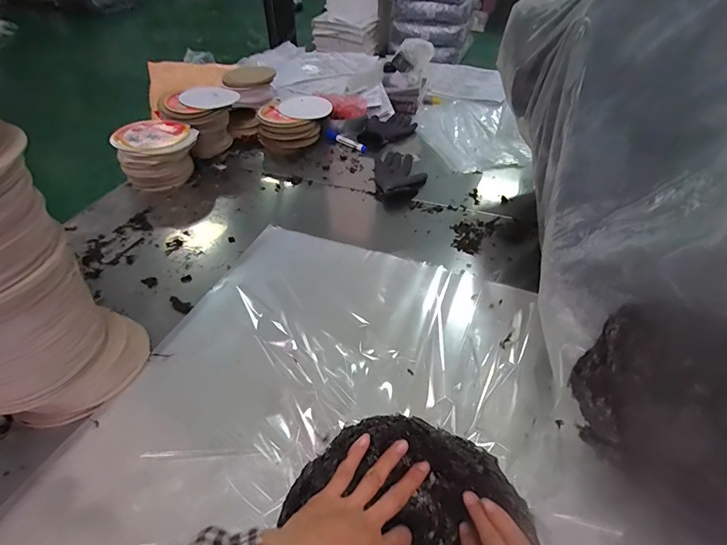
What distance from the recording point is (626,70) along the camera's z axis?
537mm

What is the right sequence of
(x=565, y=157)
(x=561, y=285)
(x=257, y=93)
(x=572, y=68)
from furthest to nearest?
(x=257, y=93)
(x=572, y=68)
(x=565, y=157)
(x=561, y=285)

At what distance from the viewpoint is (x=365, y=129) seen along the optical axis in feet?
3.683

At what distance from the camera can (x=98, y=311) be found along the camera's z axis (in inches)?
19.75

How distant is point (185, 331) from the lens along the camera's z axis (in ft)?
1.973

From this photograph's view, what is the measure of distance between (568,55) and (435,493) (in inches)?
25.25

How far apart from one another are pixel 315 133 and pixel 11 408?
32.66 inches

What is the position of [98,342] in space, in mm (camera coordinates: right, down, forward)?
(-323, 84, 498)

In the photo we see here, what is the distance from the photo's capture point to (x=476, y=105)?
4.128ft

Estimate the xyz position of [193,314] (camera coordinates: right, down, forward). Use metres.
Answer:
(-0.261, 0.065, 0.629)

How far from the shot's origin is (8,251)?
36.0cm

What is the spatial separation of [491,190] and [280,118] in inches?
21.27

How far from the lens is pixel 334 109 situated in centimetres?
107.9

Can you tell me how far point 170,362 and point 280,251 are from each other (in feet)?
0.843

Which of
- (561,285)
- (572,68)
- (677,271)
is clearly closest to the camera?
(677,271)

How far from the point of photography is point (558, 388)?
1.442ft

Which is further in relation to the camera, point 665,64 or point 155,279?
point 155,279

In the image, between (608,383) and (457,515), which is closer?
(457,515)

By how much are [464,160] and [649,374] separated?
723mm

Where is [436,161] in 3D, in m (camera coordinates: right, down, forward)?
(0.179, -0.274, 1.010)

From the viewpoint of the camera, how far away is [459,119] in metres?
1.190

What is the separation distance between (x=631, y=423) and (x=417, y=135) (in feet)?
2.926
